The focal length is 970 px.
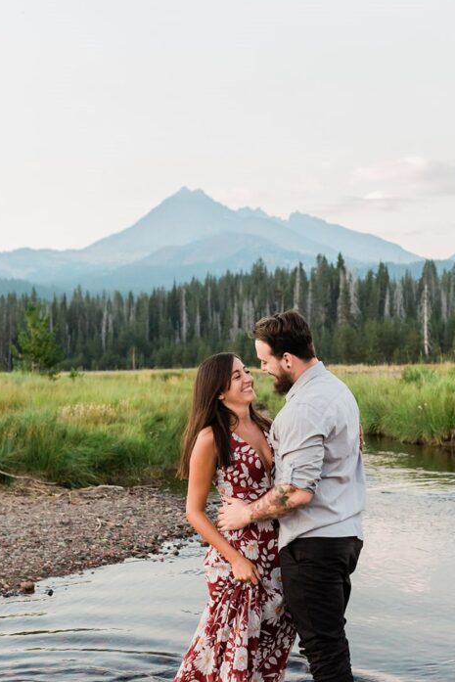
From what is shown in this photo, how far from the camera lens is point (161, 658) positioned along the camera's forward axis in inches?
260

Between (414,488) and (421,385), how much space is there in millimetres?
11566

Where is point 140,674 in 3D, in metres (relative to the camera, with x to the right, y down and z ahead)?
(-0.58, 2.21, 6.28)

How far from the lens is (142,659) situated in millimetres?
6596

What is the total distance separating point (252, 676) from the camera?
5194 millimetres

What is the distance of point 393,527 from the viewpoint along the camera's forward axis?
455 inches

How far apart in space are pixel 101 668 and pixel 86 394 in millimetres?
15642

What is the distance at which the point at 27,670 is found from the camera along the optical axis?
636 centimetres

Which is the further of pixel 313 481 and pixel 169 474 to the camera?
pixel 169 474

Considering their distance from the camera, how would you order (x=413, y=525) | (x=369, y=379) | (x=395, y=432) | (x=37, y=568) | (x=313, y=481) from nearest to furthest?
(x=313, y=481), (x=37, y=568), (x=413, y=525), (x=395, y=432), (x=369, y=379)

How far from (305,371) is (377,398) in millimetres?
19980

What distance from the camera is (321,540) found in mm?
4600

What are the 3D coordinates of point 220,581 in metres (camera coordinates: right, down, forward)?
(-0.04, 1.29, 5.10)

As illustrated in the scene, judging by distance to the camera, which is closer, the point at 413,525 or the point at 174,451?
the point at 413,525

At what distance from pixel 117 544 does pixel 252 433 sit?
19.0 ft

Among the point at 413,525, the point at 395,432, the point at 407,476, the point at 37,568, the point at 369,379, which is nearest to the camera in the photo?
the point at 37,568

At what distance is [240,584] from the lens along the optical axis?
5.07 metres

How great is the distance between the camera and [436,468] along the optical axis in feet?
55.9

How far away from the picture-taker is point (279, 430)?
466cm

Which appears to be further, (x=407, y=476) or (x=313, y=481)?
(x=407, y=476)

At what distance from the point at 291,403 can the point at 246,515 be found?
0.61 m

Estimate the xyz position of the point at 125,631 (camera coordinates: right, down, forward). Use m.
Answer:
(-0.78, 2.23, 7.32)

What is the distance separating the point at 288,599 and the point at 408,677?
6.07 ft
